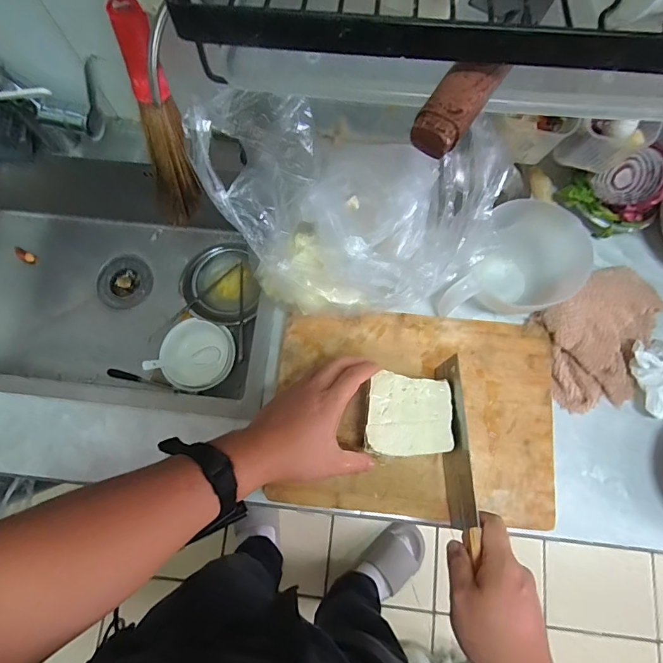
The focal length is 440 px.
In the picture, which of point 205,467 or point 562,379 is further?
point 562,379

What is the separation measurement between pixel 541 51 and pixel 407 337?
39.3cm

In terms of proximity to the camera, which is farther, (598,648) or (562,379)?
(598,648)

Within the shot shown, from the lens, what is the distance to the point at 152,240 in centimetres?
86.7

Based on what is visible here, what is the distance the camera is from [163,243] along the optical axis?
2.857 feet

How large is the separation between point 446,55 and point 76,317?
2.750 feet

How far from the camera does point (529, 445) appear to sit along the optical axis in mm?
547

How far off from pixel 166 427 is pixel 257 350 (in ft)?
0.526

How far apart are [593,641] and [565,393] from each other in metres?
1.142

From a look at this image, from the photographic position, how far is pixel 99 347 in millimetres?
821

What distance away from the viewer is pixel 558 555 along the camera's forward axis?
1422 mm

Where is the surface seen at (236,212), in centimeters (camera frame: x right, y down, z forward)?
(-9.3, -11.7, 42.8)

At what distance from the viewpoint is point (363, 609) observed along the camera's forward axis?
88.7 cm

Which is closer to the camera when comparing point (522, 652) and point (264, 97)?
point (522, 652)

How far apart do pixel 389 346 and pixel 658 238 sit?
0.428m

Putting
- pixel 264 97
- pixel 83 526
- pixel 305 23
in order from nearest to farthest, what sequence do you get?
1. pixel 305 23
2. pixel 83 526
3. pixel 264 97

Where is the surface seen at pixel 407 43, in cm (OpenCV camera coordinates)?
(4.0, -15.0, 22.8)

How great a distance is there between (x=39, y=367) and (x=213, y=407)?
443mm

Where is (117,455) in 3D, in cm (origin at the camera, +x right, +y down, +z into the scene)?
(-28.2, 16.4, 57.7)

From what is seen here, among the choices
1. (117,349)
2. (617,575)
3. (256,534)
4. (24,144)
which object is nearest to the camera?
(24,144)

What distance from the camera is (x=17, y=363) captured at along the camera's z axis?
2.700ft

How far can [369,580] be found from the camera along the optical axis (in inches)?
44.38

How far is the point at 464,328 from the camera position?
1.937 feet
